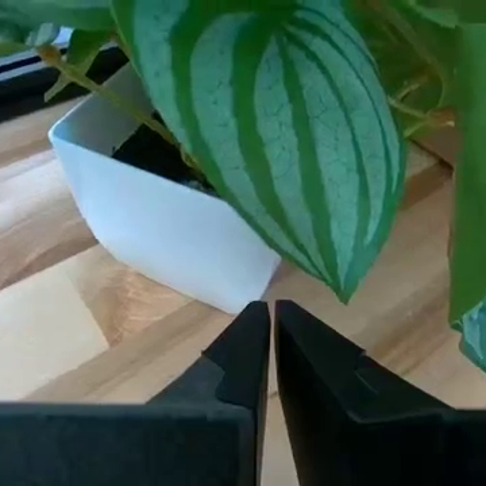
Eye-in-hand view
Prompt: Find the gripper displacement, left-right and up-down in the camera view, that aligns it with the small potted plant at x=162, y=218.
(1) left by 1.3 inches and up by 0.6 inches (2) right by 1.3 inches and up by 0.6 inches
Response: (1) left by 1.3 inches and up by 0.6 inches

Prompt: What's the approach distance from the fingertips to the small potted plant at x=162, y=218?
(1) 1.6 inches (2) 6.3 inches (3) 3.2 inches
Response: (1) 1.6 inches

